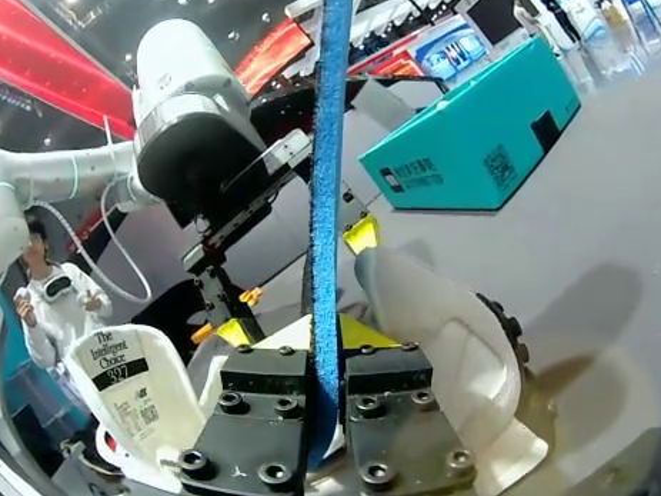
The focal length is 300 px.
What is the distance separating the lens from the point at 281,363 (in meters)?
0.084

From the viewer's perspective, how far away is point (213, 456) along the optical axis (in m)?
0.055

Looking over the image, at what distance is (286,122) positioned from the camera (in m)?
2.582

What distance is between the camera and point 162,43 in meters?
0.225

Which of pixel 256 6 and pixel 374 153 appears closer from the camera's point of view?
pixel 374 153

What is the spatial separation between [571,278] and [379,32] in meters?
8.603

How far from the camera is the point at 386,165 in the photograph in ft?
1.755

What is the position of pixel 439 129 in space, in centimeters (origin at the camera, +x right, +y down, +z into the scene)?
(12.8, -13.5, 31.8)

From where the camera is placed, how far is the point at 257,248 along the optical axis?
8.295ft

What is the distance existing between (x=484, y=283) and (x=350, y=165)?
7.887ft

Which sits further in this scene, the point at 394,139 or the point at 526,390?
the point at 394,139

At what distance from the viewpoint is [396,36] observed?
6599 mm

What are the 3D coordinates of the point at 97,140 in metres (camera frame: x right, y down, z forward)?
(-5.367, -2.260, 5.109)

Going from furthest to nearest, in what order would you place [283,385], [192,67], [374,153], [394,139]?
[374,153], [394,139], [192,67], [283,385]

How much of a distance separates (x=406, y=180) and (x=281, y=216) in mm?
2079

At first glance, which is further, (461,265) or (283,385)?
(461,265)

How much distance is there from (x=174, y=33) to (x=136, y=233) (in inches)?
104.80

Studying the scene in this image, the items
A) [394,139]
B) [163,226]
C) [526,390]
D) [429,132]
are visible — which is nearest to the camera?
[526,390]

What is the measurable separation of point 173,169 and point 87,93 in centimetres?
659.1

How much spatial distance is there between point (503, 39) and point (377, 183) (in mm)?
7420

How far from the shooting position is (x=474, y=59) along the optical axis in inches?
243.13

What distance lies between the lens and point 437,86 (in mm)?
2611

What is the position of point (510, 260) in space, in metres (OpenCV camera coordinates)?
(0.162, 0.016, 0.239)
